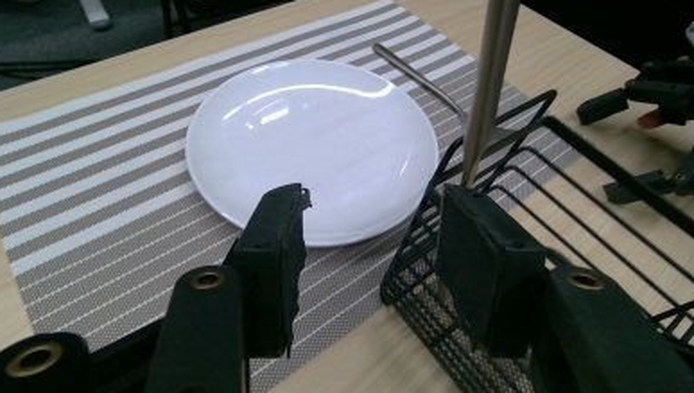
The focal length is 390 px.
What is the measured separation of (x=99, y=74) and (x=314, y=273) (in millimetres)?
290

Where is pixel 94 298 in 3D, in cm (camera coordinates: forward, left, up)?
(24.1, 15.9, -6.4)

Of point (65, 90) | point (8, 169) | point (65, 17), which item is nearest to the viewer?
point (8, 169)

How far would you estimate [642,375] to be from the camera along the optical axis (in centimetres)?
5.0

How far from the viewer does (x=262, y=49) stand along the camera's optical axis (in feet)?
1.34

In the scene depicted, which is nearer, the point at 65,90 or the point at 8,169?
the point at 8,169

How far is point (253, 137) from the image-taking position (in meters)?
0.33

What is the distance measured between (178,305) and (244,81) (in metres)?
0.32

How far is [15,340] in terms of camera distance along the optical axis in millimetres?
223

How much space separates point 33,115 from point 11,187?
78 mm

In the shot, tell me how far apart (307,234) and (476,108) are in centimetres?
16.8

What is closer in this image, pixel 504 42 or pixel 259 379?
pixel 504 42

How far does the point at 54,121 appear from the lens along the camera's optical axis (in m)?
0.32

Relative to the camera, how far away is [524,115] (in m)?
0.38

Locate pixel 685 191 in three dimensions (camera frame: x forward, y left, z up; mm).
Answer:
(286, -248, 4)

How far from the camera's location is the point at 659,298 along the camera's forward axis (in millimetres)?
277

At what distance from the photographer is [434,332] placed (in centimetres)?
24.4

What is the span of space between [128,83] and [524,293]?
0.39 m

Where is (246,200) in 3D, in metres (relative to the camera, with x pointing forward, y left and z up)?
(0.285, 0.074, -0.003)

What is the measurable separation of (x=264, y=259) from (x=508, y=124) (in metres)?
0.35

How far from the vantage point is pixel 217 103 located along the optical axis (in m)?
0.33

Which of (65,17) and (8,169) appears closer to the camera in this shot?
(8,169)

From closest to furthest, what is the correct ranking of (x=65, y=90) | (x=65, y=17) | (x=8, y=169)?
(x=8, y=169)
(x=65, y=90)
(x=65, y=17)
